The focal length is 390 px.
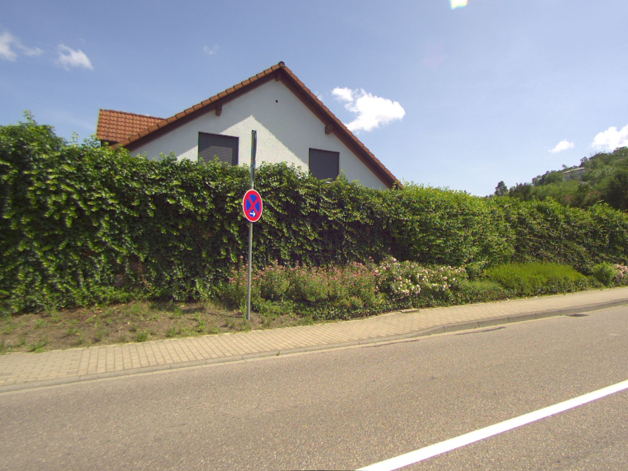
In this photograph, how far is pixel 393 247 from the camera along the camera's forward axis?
10.8 m

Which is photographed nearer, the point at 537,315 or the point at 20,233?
the point at 20,233

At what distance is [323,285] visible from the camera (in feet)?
27.5

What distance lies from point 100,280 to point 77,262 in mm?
493

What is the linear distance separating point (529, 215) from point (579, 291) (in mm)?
2987

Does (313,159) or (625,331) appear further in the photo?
(313,159)

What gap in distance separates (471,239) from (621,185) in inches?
624

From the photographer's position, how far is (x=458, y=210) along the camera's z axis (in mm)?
11316

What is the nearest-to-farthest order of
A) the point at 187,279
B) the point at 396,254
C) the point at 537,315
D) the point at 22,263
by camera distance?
1. the point at 22,263
2. the point at 187,279
3. the point at 537,315
4. the point at 396,254

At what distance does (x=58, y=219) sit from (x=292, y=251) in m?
4.71

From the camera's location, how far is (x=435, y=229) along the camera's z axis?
10.9 metres

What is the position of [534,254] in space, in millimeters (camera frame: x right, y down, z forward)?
(8234, 702, 14227)

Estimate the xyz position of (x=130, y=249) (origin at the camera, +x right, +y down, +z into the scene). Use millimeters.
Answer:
(-3587, 255, 7639)

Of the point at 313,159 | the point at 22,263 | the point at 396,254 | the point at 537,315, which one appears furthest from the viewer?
the point at 313,159

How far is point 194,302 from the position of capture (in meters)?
7.87

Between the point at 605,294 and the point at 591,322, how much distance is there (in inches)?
197

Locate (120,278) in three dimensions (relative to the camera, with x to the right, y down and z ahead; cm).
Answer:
(-379, 81, 767)

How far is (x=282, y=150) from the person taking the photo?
14.9m

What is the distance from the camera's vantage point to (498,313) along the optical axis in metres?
8.38

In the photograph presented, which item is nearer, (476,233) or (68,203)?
(68,203)

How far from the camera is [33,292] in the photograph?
22.4ft

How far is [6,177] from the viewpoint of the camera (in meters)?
6.64

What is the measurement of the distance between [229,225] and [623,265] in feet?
52.6
